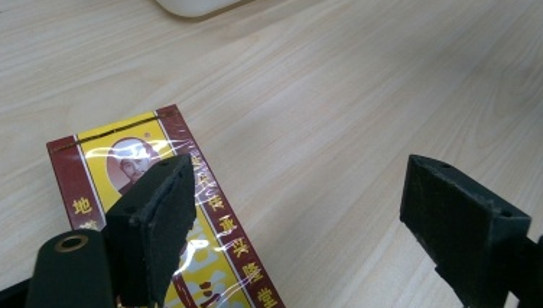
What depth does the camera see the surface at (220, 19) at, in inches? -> 9.3 inches
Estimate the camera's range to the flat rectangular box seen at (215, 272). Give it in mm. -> 122 millimeters
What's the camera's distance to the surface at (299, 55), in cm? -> 23.2 centimeters
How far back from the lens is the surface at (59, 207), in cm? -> 14.6 centimeters
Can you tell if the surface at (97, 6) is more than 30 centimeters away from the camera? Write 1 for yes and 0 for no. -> 0
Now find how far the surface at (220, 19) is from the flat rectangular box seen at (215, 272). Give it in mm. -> 187 millimeters
